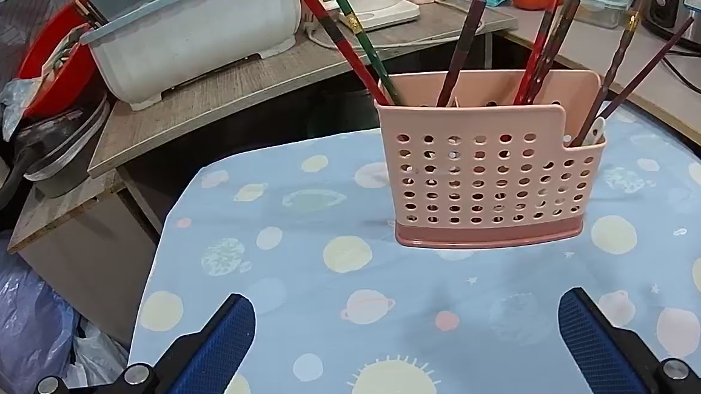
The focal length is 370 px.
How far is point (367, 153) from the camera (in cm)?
47.4
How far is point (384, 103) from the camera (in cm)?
27.0
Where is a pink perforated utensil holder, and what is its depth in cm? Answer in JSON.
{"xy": [488, 171], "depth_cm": 29.0}
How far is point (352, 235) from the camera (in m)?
0.37
